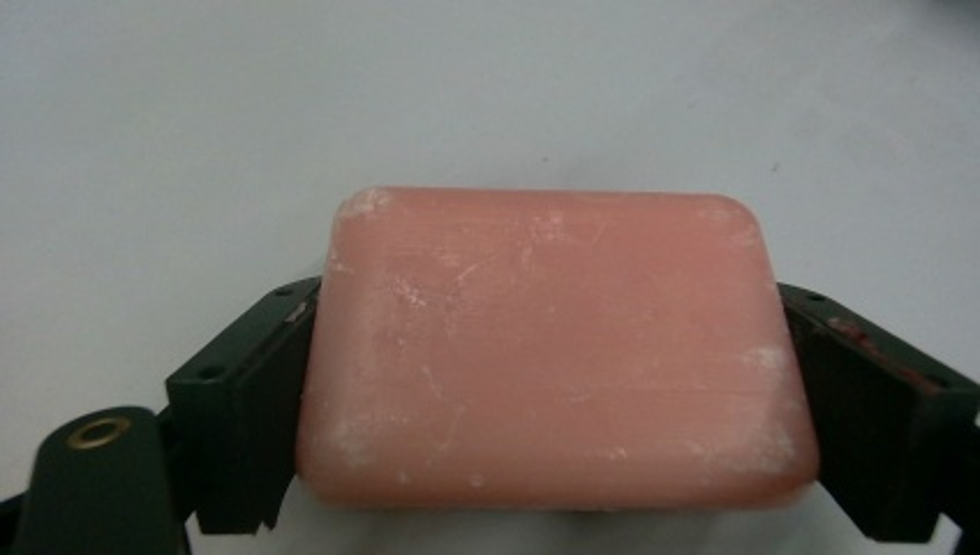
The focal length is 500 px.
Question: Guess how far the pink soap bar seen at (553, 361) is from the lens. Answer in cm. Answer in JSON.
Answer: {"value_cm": 7.1}

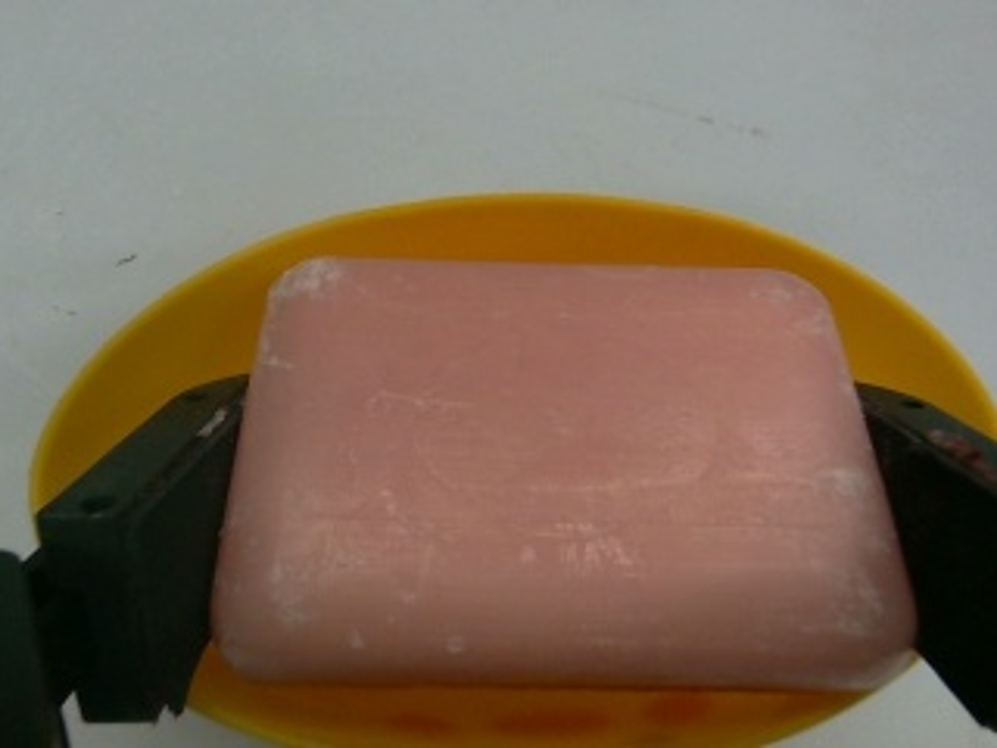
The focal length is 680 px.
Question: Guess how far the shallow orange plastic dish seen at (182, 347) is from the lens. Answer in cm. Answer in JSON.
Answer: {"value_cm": 9.3}

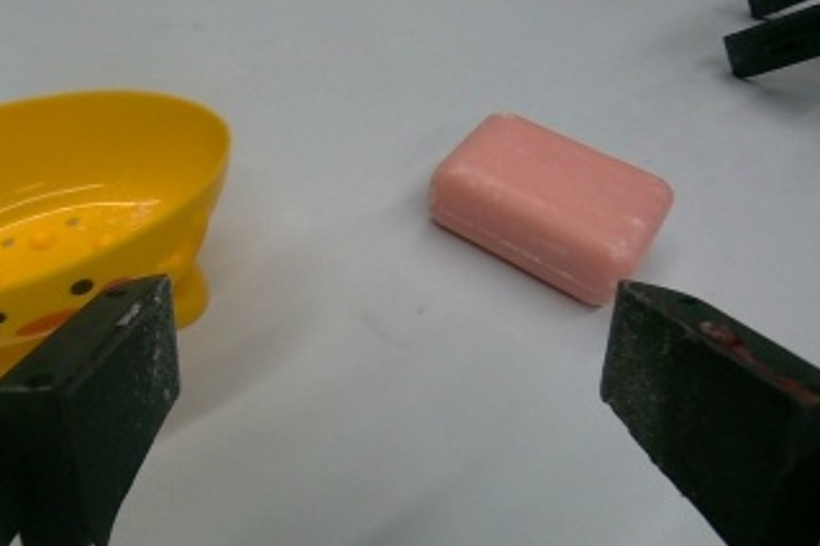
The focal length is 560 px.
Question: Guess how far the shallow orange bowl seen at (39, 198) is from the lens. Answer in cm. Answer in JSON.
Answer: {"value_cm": 18.3}

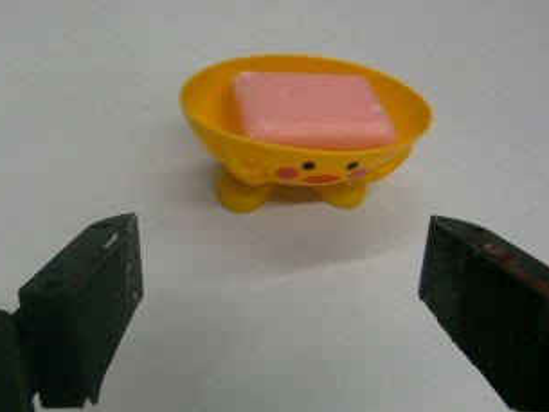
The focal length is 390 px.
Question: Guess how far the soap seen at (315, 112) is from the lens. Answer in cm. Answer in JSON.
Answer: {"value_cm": 18.6}

